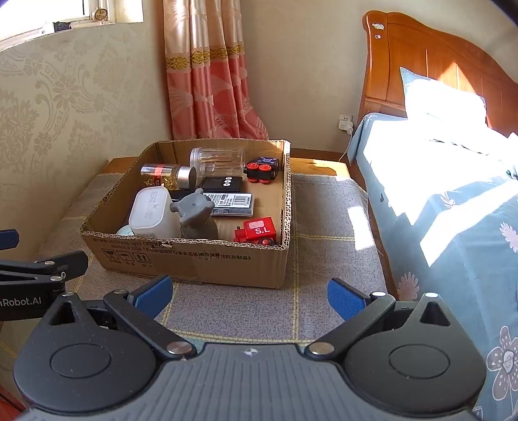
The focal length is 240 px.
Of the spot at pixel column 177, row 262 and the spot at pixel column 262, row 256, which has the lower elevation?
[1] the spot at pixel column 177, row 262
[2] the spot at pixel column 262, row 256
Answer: 1
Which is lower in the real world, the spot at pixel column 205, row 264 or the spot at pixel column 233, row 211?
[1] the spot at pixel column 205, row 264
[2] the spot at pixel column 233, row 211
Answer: 2
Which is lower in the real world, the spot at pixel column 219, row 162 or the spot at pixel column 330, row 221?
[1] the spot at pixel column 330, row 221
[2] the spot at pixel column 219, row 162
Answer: 1
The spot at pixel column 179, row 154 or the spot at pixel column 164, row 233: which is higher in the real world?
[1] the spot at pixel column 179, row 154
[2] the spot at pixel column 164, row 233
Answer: 2
